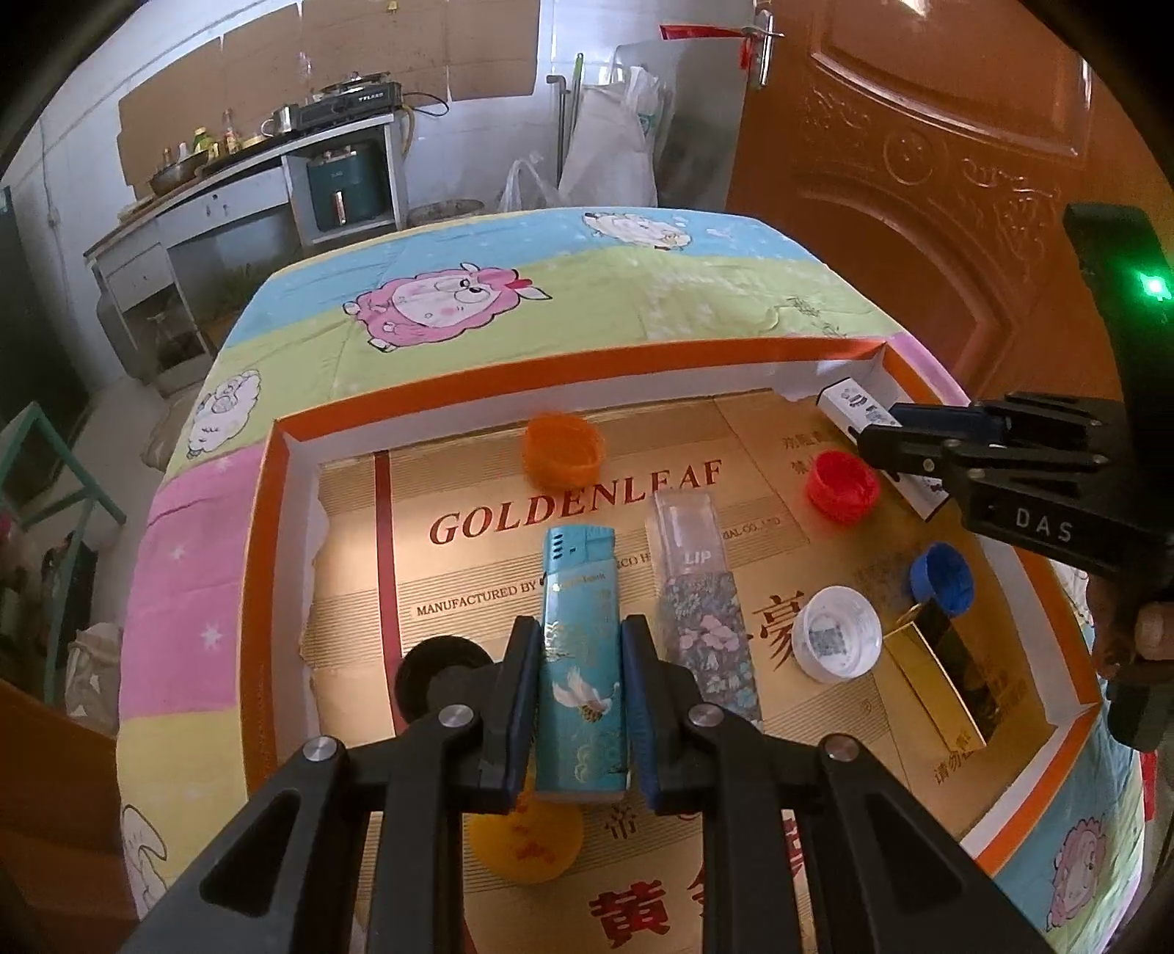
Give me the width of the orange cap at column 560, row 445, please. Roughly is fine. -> I'd say 1 in.
